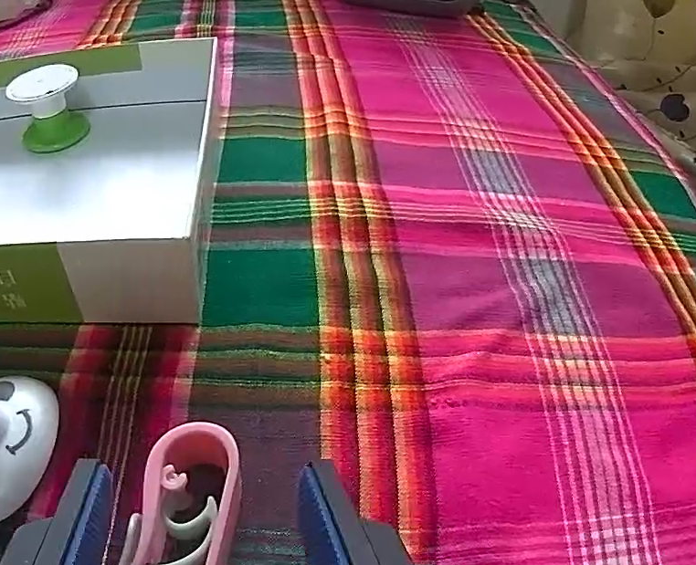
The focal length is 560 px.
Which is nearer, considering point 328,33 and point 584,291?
point 584,291

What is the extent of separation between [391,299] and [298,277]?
32mm

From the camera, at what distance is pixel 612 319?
192 mm

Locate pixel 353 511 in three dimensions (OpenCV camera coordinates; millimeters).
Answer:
(2, 40, 95)

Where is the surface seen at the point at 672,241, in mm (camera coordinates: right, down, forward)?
(155, -22, 233)

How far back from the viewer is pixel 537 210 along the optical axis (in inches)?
9.13

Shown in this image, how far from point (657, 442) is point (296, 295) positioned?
0.13 m

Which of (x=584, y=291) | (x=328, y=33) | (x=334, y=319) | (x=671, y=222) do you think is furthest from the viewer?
(x=328, y=33)

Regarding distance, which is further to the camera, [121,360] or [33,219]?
[33,219]

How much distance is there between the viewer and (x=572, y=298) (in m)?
0.20

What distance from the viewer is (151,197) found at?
209mm

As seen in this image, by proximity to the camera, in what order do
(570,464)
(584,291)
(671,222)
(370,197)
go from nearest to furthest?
(570,464), (584,291), (370,197), (671,222)

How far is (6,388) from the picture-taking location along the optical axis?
0.12 meters

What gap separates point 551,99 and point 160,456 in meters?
0.30

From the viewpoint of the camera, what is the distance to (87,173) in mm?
217

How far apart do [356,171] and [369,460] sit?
12.9 centimetres

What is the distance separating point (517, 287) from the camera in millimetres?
196

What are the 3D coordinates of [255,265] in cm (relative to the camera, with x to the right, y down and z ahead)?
(-3.1, -0.6, 18.9)

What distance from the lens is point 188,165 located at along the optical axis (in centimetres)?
22.5

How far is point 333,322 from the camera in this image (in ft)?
0.57

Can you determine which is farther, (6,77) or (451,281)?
(6,77)

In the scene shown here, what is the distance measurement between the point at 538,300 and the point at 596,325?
0.079ft

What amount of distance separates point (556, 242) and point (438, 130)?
0.09 metres
